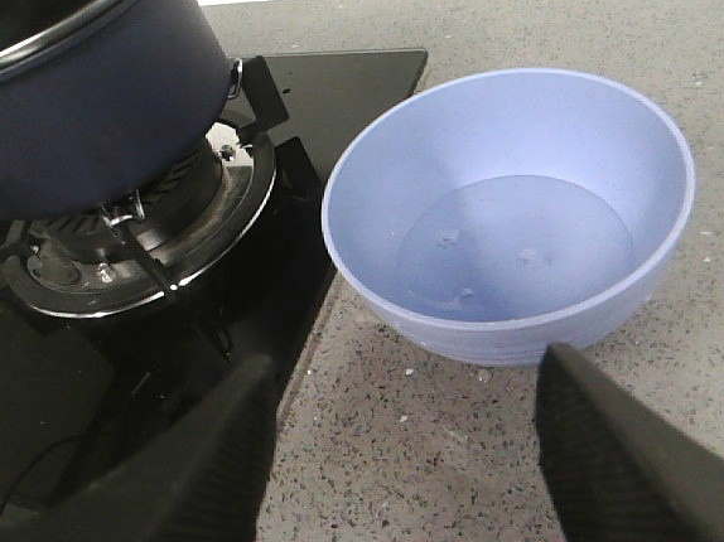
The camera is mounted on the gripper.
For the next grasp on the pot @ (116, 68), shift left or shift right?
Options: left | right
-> left
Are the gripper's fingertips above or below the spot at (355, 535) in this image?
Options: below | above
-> above
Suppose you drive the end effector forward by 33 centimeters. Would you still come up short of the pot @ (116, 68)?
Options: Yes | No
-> No
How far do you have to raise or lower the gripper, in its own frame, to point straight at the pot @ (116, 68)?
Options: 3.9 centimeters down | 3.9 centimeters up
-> 3.9 centimeters up
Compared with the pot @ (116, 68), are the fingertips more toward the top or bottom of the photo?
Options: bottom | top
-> bottom
